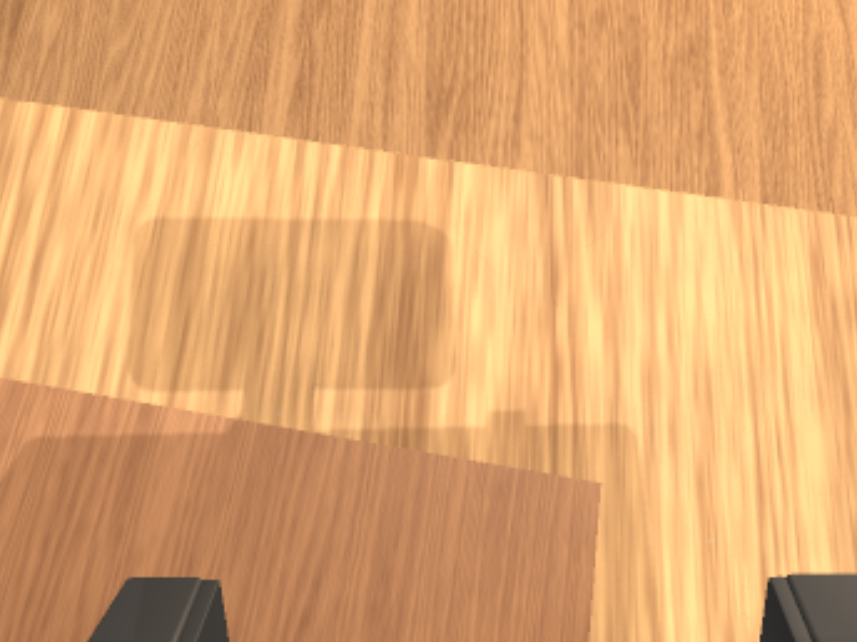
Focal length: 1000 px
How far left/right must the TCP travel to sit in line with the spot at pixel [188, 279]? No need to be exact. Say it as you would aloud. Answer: Eleven centimetres to the left
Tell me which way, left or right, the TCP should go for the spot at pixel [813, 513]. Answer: Right
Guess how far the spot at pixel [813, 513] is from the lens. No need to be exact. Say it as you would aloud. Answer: Thirty-six centimetres
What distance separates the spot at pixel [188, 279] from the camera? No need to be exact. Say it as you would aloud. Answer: Thirty-five centimetres
